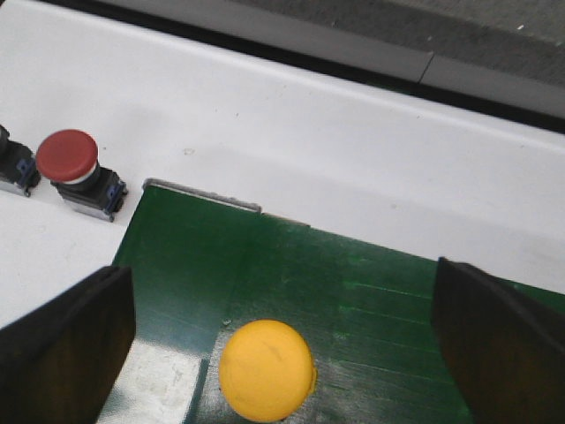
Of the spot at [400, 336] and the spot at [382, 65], the spot at [400, 336] is higher.
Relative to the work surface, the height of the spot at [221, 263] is 0.067 m.
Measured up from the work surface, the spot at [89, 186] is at 0.046 m.
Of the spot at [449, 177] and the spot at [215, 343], the spot at [215, 343] is higher.
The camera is 0.323 m above the work surface.
